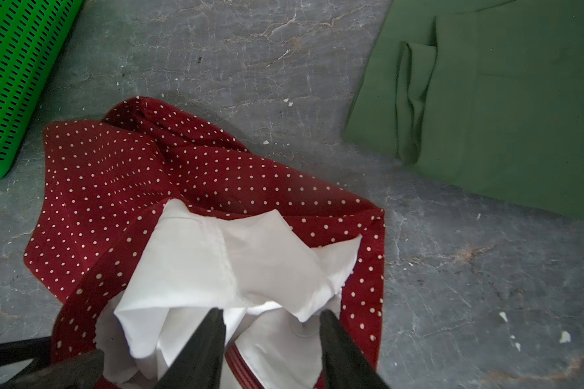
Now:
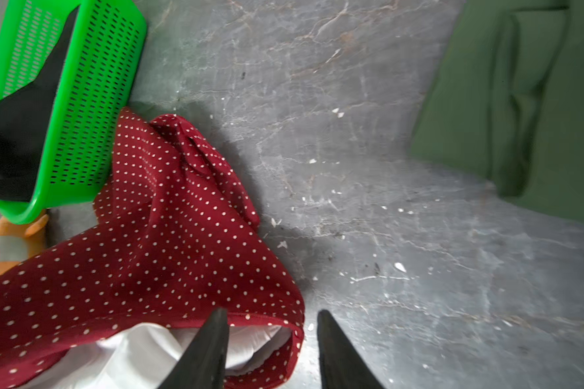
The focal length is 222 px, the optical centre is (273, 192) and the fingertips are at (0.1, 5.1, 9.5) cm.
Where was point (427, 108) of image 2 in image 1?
[356, 104]
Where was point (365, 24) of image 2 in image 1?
[309, 33]
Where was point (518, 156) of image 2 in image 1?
[413, 140]
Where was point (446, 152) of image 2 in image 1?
[369, 137]
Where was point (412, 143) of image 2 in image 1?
[346, 130]
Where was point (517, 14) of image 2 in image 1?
[410, 44]
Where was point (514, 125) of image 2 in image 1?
[411, 120]
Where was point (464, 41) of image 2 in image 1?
[379, 58]
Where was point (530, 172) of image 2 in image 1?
[421, 148]
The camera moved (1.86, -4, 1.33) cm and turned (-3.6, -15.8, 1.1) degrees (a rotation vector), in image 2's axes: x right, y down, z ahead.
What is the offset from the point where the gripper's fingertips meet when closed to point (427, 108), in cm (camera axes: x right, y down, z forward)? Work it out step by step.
Same point in image 1: (356, 104)
Lens distortion: small
With the camera's turn undone = (356, 104) rotated by (3.6, 15.8, -1.1) degrees = (438, 69)
Disparity in y = 69 − 108 = -39 px
Pixels from centre = 69 − 192 = -123 px
Depth = (focal length × move down − pixels from centre × move ahead) ÷ disparity = (222 × (-4) − (-123) × 1.33) ÷ (-39) = (-888 − (-163.59)) ÷ (-39) = -724.41 ÷ (-39) = 18.6 cm
Right of the camera ≈ 13.0 cm
Down from the camera ≈ -6.6 cm
From the fingertips = (right, down, depth) − fingertips = (13.0, -6.6, 18.6) − (0.1, 5.1, 9.5) = (12.9, -11.7, 9.1) cm
Would the fingertips close on that exact spot? no
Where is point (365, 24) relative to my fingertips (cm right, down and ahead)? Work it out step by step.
Same point in image 1: (309, 33)
Lens distortion: small, but non-square pixels can throw off triangulation
Depth ≈ 22.2 cm
Right of the camera ≈ 9.3 cm
Down from the camera ≈ -15.8 cm
From the fingertips = (right, down, depth) − fingertips = (9.3, -15.8, 22.2) − (0.1, 5.1, 9.5) = (9.2, -20.9, 12.7) cm
Would the fingertips close on that exact spot? no
